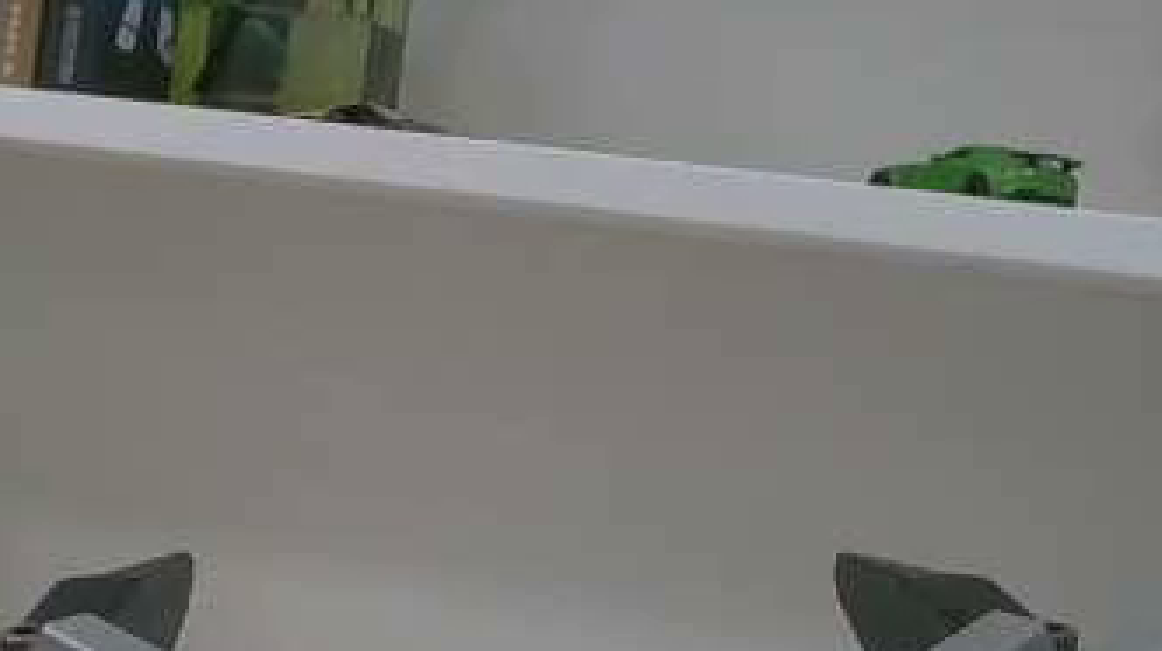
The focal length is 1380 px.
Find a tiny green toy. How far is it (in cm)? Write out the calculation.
Position in the image: (1006, 173)
Edge pixels: (913, 162), (1076, 181)
Span in the image = √((1076 - 913)² + (181 - 162)²) = 164 px
Actual span ≈ 5.6 cm
Depth = focal length × actual span / span in the image = 1380 × 5.6 / 164 = 47.1 cm
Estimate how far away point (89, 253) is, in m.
0.730
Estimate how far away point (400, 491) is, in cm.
69.7
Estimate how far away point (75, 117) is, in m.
0.480
